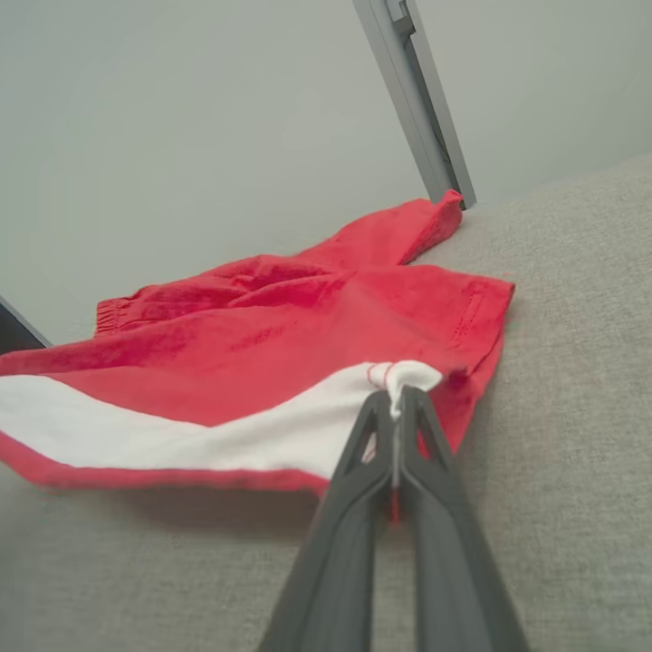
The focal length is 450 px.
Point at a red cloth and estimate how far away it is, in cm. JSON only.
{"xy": [220, 378], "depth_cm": 21.7}
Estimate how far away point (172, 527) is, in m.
0.194
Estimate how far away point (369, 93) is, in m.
0.589
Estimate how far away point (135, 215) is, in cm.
78.4
